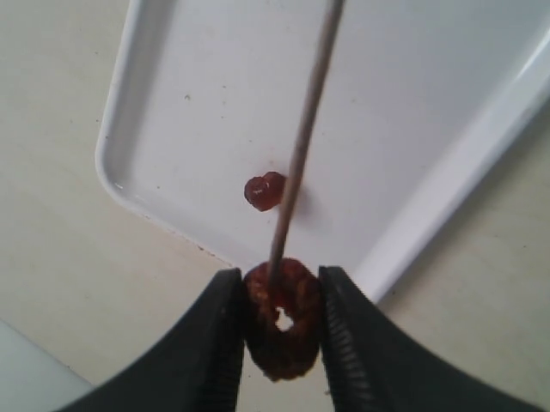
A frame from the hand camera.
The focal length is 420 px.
(1) In the left-right direction, how far is the tray located at column 404, row 103 from the fingers? A rough figure will do.
Solution: 6 cm to the right
(2) gripper to the skewer located at column 307, row 129 move?? left right up down fwd back
A rough figure will do.
Solution: 2 cm to the right, 2 cm up and 12 cm forward
(3) How far ahead along the tool axis is the small date located at column 264, row 191 from the TCP? A rough figure will do.
Solution: roughly 11 cm
